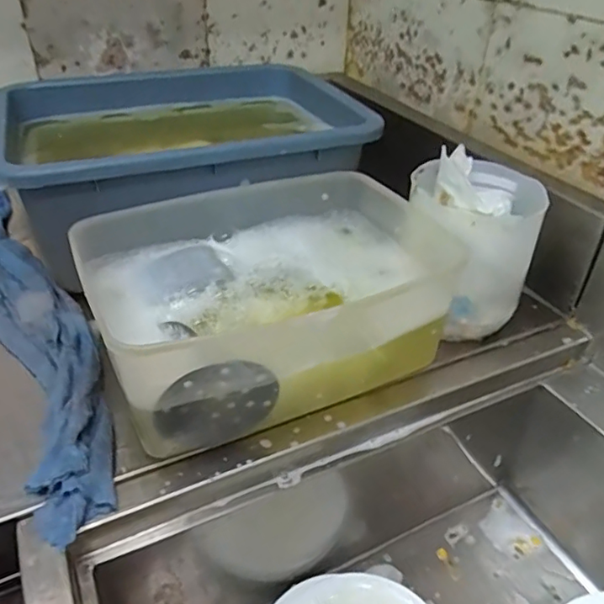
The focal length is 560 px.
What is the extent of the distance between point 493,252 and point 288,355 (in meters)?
0.270

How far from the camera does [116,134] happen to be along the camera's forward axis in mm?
926

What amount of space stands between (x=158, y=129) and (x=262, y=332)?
609 mm

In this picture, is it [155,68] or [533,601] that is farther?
[155,68]

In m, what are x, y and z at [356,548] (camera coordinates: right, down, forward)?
(0.069, 0.311, 0.706)

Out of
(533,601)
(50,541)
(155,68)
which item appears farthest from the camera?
(155,68)

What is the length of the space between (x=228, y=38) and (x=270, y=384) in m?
0.776

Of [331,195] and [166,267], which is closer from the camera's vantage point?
[166,267]

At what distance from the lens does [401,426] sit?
0.609 metres

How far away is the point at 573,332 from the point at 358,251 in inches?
11.42

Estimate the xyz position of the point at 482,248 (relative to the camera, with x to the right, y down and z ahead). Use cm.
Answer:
(19.5, -5.8, 60.1)

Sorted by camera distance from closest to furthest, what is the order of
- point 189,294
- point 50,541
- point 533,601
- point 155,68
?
point 50,541
point 189,294
point 533,601
point 155,68

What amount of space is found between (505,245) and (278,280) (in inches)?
9.97

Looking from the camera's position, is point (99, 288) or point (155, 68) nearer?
point (99, 288)

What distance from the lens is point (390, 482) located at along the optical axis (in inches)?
28.14

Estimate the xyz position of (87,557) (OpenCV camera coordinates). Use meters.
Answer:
(-0.186, 0.222, 0.485)

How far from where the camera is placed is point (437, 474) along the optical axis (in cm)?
72.2

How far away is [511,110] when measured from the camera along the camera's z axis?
80.7 cm

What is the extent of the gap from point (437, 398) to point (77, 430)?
37.8cm

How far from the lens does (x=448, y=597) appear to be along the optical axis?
671 millimetres

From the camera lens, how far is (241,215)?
2.261 feet

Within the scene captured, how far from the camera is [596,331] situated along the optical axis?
0.709 metres

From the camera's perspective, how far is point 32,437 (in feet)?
1.799
